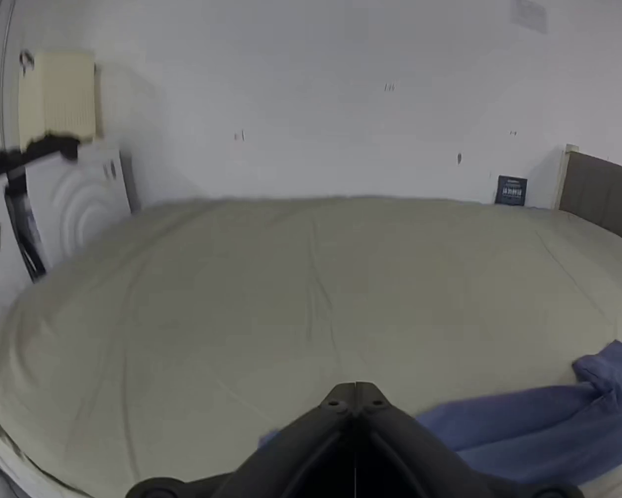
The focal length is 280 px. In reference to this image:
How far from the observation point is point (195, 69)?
1053 millimetres

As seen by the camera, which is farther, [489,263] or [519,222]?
[519,222]

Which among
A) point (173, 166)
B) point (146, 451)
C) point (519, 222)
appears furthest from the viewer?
point (173, 166)

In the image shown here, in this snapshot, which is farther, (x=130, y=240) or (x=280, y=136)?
(x=280, y=136)

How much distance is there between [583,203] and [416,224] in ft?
3.107

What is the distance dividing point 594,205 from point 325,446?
57.24 inches

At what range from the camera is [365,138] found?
3.611 ft

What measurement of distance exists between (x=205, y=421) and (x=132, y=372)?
16.2 cm

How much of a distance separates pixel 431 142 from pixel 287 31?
77.3 cm

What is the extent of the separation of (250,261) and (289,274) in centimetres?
12.0

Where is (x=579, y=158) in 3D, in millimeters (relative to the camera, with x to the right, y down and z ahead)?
(1258, -466, 882)

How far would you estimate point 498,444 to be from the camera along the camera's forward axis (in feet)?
0.646

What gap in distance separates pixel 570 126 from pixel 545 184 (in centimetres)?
34.3

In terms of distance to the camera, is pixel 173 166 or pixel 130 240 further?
pixel 173 166

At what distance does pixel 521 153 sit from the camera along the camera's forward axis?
3.282 ft

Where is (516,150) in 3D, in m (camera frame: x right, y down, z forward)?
(0.917, -0.468, 1.001)

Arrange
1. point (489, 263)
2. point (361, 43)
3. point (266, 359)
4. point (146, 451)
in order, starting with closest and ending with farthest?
point (146, 451), point (266, 359), point (489, 263), point (361, 43)

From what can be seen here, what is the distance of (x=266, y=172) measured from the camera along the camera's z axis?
122.0cm

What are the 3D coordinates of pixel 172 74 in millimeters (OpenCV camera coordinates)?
(-672, -809, 1069)

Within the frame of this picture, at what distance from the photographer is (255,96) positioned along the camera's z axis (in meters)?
1.086

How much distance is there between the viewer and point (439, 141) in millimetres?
1057

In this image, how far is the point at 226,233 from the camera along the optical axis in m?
0.834

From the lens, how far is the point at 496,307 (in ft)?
1.339
